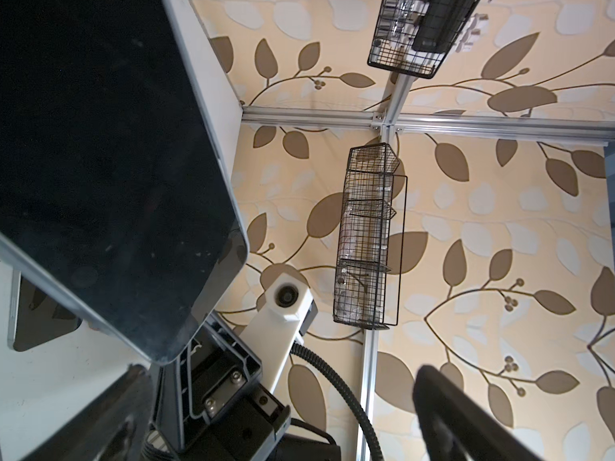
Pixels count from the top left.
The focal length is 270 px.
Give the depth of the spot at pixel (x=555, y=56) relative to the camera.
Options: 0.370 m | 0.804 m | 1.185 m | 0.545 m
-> 0.545 m
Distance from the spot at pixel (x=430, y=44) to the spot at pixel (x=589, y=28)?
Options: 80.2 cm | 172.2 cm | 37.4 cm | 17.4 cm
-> 37.4 cm
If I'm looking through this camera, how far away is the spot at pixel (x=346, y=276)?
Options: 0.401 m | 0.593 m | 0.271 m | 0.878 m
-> 0.593 m
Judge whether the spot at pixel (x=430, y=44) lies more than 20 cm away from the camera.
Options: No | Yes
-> Yes
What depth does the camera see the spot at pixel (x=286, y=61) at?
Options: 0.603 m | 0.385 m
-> 0.603 m
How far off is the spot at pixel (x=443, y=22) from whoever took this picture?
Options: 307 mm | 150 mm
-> 307 mm
